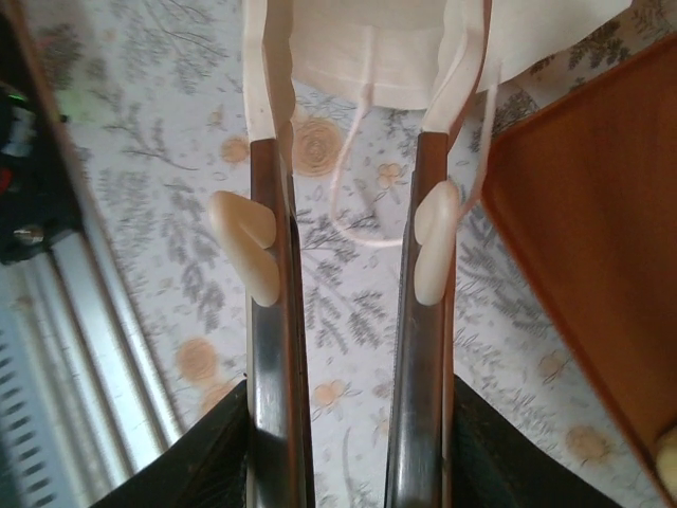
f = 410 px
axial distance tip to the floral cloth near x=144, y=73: 25.6 centimetres
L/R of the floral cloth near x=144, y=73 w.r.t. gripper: Left
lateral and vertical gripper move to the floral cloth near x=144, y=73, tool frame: Left 14.6 centimetres, up 5.7 centimetres
